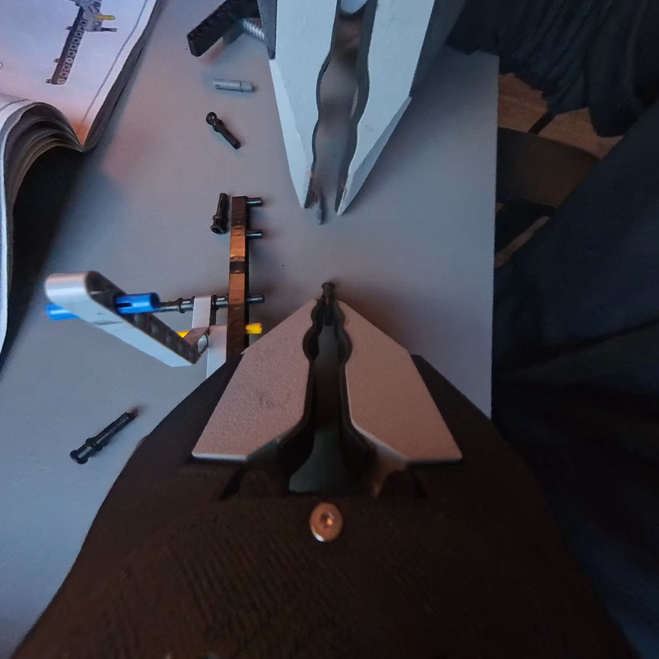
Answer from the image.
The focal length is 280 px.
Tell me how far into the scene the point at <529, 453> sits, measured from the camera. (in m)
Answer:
Roughly 0.164 metres
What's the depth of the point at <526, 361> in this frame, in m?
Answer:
Roughly 0.184 metres
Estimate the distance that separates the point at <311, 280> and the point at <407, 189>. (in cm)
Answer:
Roughly 9.4 centimetres
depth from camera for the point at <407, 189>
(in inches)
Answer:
Roughly 7.3 inches
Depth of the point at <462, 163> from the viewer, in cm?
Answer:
Roughly 19.8 centimetres
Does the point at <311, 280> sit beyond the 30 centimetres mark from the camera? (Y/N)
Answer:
N
